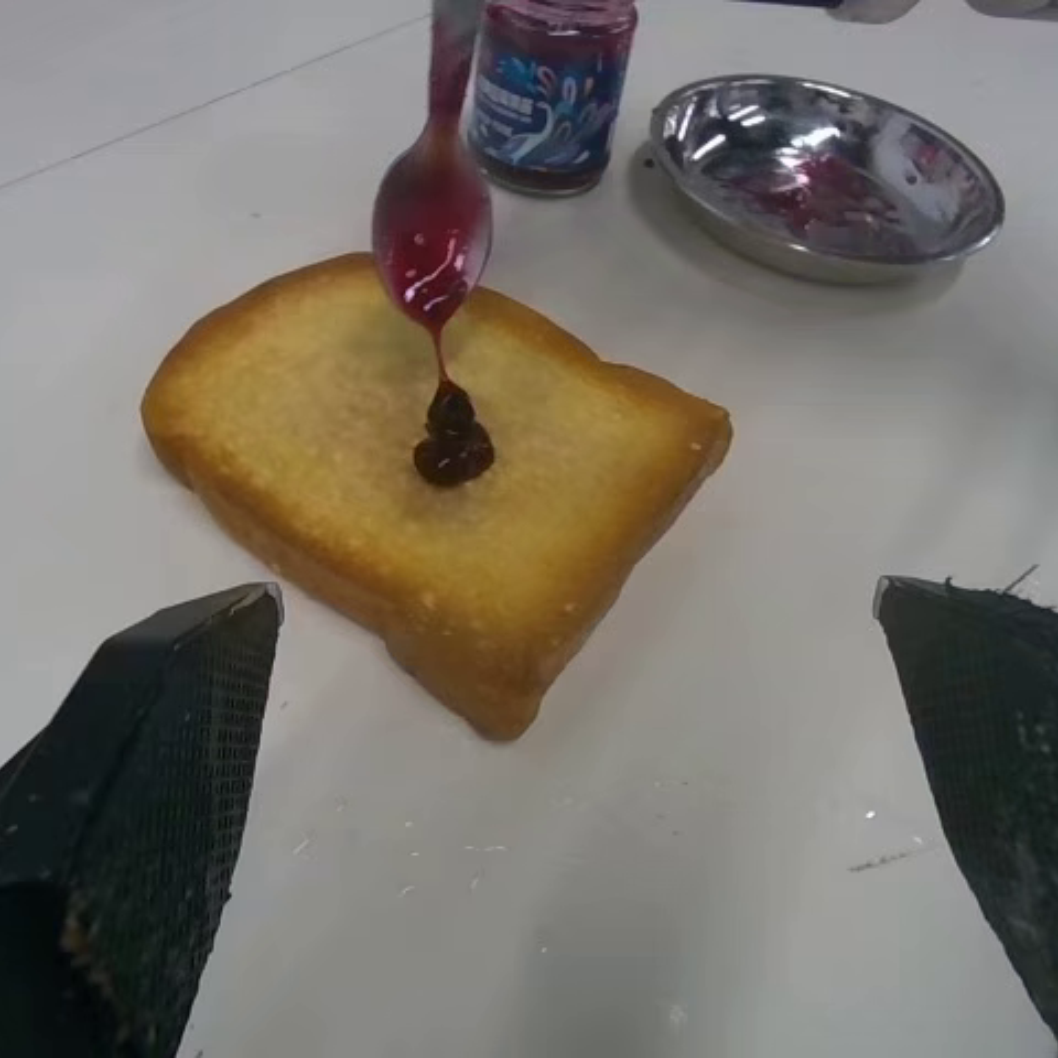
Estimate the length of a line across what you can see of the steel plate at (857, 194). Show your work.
Real span ~ 13.6 cm
Edge pixels: (650, 125), (993, 239)
Span in pixels = sqrt((993 - 650)**2 + (239 - 125)**2) = 361 px
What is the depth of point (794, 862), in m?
0.189
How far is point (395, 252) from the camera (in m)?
0.199
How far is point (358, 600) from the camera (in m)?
0.198
